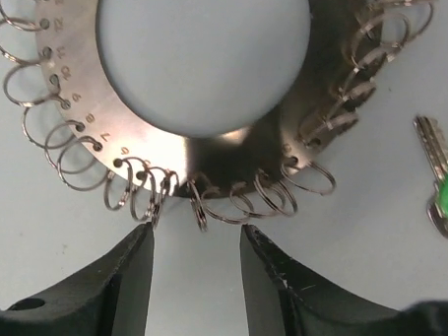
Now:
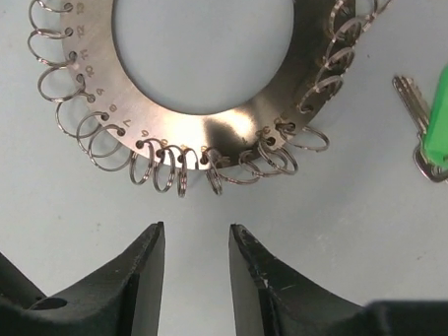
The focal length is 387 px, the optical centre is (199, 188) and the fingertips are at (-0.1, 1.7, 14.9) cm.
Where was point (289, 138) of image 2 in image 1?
[291, 174]
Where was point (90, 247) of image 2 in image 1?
[53, 272]
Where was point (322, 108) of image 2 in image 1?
[331, 144]
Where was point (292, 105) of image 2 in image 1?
[297, 138]
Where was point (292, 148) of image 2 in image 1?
[293, 186]
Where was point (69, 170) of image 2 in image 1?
[34, 184]
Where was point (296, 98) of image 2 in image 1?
[303, 129]
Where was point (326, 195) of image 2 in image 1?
[324, 243]
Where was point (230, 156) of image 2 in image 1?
[221, 186]
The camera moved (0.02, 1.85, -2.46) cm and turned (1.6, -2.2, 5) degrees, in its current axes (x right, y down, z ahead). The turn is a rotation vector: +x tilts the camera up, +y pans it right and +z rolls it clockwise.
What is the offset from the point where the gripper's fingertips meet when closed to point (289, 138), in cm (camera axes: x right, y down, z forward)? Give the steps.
Same point in image 1: (291, 174)
Lens distortion: small
Corrected for the turn = (291, 174) rotated by (-1.6, 2.2, -5) degrees = (306, 176)
Parallax in y = 176 - 138 = 38 px
Pixels from centre = 176 - 188 = -12 px
Depth = (focal length × move down - pixels from centre × move ahead) / parallax = (387 × 1.85 - (-12) × (-2.46)) / 38 = (715.95 - 29.52) / 38 = 686.43 / 38 = 18.1 cm
Right of the camera = (x - centre x) × depth / focal length = (289 - 199) × 18.1 / 387 = 4.2 cm
Down from the camera = (y - centre y) × depth / focal length = (138 - 188) × 18.1 / 387 = -2.3 cm
From the fingertips = (right, down, depth) - fingertips = (4.2, -2.3, 18.1) - (-0.1, 1.7, 14.9) = (4.3, -4.0, 3.2) cm
Between the fingers? no
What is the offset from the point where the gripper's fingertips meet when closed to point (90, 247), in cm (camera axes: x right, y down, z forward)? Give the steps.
Same point in image 1: (53, 272)
Lens distortion: small
Corrected for the turn = (53, 272) rotated by (-1.6, 2.2, -5) degrees = (77, 294)
Parallax in y = 294 - 247 = 47 px
Pixels from centre = 294 - 188 = 106 px
Depth = (focal length × move down - pixels from centre × move ahead) / parallax = (387 × 1.85 - 106 × (-2.46)) / 47 = (715.95 - (-260.76)) / 47 = 976.71 / 47 = 20.8 cm
Right of the camera = (x - centre x) × depth / focal length = (90 - 199) × 20.8 / 387 = -5.9 cm
Down from the camera = (y - centre y) × depth / focal length = (247 - 188) × 20.8 / 387 = 3.2 cm
From the fingertips = (right, down, depth) - fingertips = (-5.9, 3.2, 20.8) - (-0.1, 1.7, 14.9) = (-5.8, 1.5, 5.9) cm
Between the fingers? no
